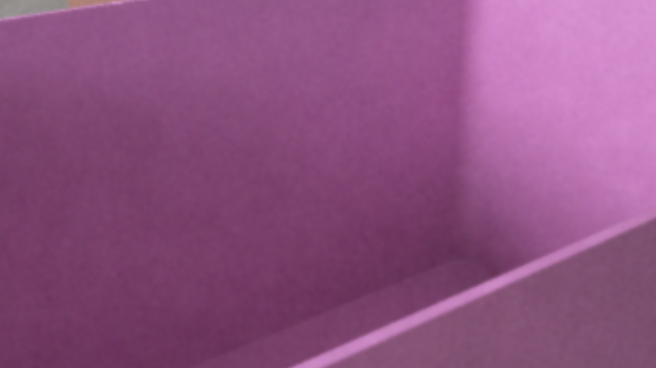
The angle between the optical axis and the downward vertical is 59°.
